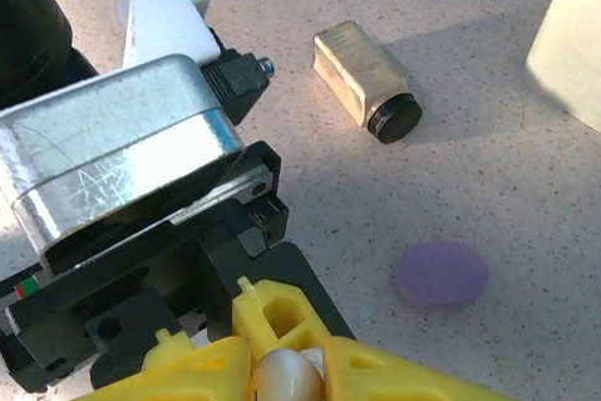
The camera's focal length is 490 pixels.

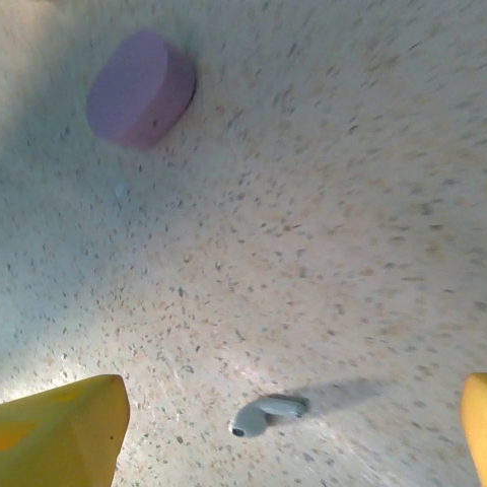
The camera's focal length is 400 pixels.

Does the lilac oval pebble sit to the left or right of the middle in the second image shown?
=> left
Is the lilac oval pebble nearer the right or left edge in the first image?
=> right
